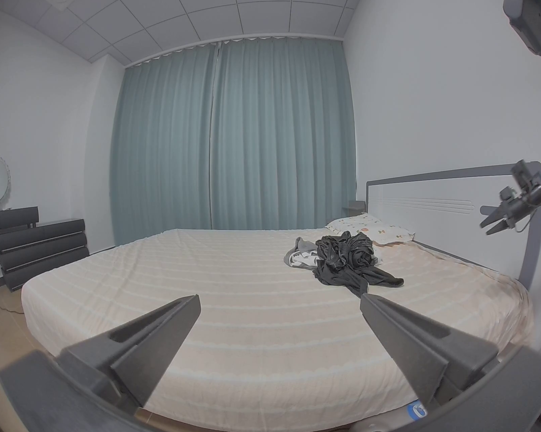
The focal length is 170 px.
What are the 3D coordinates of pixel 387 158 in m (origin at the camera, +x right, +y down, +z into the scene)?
(0.964, -0.475, 1.226)

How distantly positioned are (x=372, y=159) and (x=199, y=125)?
1.954 meters

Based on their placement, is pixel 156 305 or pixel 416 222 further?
pixel 416 222

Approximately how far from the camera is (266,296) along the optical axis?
1.784 feet

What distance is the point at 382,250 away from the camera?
0.901m

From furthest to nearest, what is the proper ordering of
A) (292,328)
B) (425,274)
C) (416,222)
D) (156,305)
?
(416,222) → (425,274) → (156,305) → (292,328)

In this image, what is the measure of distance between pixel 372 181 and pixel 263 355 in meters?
1.640

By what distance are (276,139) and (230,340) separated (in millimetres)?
1905

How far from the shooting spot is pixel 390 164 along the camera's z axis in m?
1.196

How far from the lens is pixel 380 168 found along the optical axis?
135.5 cm

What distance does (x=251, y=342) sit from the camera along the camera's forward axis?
34.7cm

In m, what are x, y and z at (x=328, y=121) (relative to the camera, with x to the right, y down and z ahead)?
(0.668, -1.113, 1.834)

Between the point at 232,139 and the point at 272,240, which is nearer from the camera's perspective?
the point at 272,240

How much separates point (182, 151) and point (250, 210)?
1107mm

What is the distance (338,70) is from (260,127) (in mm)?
1289

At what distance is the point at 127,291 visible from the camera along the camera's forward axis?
1.642 feet

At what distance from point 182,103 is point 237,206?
151.3cm

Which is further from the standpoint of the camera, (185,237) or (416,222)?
(185,237)

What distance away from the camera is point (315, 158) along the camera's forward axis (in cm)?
188.8

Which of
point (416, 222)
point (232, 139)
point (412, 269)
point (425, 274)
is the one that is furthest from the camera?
point (232, 139)

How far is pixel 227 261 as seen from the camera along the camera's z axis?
0.862 metres

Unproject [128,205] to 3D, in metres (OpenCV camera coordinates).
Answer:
(-1.967, -0.130, 2.037)

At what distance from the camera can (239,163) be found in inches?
75.43
